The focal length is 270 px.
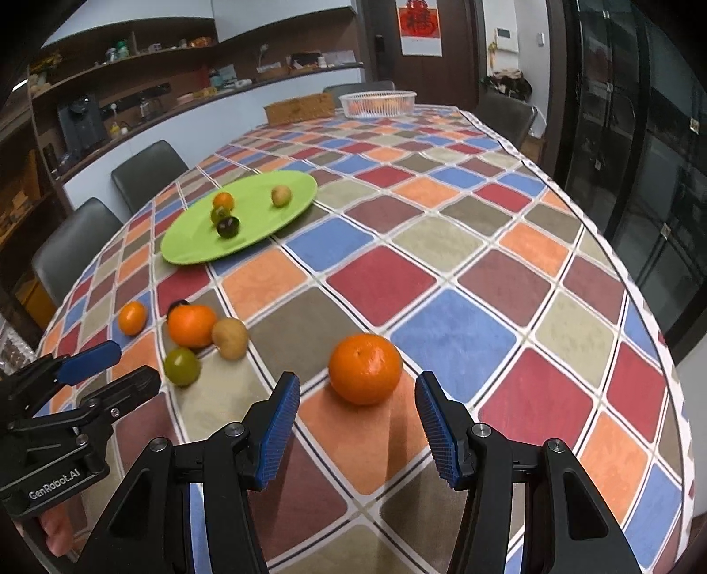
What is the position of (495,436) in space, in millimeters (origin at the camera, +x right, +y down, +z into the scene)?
(43, 42, 70)

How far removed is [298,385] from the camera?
0.394ft

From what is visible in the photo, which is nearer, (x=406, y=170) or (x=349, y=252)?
(x=349, y=252)

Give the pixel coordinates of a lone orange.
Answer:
[365,368]

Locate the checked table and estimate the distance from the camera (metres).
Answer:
[485,274], 0.205 metres

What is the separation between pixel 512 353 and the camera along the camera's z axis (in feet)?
0.51

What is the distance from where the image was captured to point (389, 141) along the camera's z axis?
48.3 centimetres

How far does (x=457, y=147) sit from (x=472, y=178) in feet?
0.54

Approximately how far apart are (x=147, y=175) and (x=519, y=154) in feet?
4.23

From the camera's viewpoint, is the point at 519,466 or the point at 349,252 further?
the point at 349,252

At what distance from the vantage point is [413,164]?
14.84 inches

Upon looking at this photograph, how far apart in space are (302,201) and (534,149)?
190.7cm

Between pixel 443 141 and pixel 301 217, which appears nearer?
pixel 301 217

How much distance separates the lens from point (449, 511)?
10.1 cm

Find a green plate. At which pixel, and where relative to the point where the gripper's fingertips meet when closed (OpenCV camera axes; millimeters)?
(265, 229), offset (-93, -111, 126)

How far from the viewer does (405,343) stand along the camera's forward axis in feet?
0.56

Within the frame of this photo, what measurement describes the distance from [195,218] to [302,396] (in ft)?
1.04

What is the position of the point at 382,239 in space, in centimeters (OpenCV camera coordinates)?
(2.3, -6.0, 24.8)

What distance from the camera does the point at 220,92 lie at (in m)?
1.43

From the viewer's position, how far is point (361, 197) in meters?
0.31
